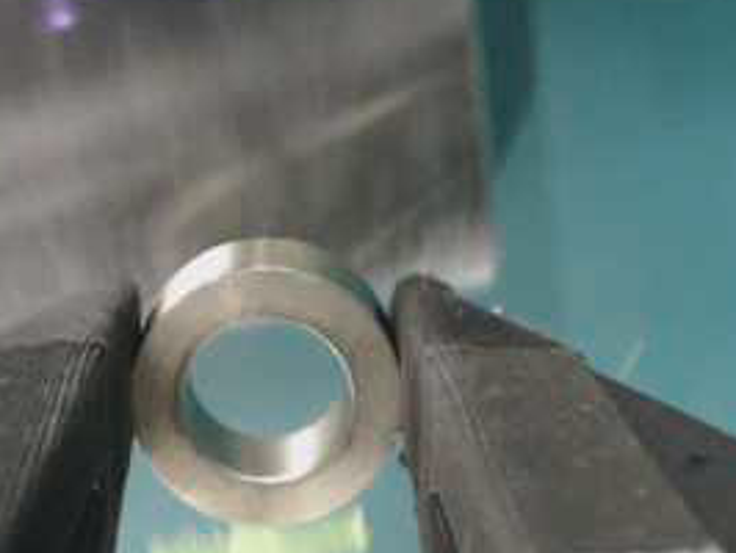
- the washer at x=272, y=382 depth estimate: 0.223 m
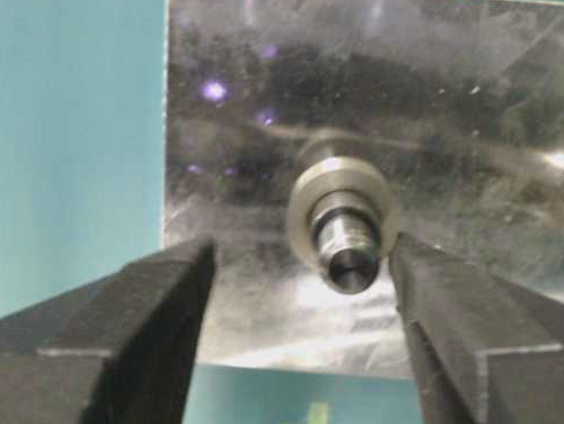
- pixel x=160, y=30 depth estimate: 0.200 m
